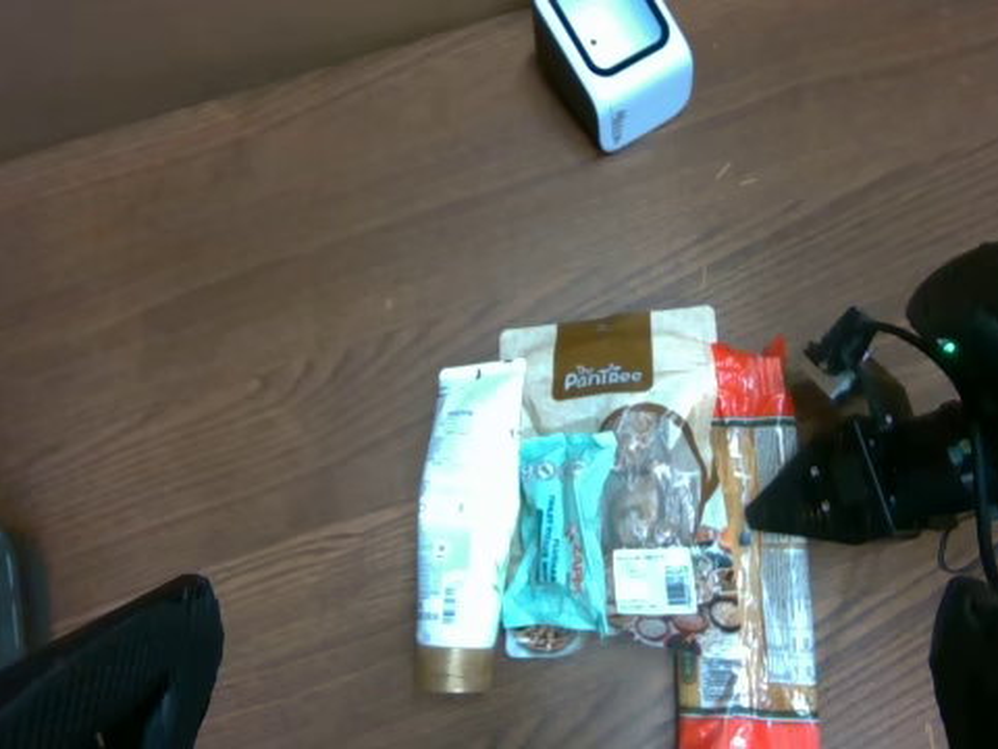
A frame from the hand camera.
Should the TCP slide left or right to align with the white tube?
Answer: left
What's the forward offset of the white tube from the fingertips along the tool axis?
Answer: 0.298 m or so.
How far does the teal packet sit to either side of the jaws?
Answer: Just about 0.006 m left.
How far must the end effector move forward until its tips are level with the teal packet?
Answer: 0.251 m or so.
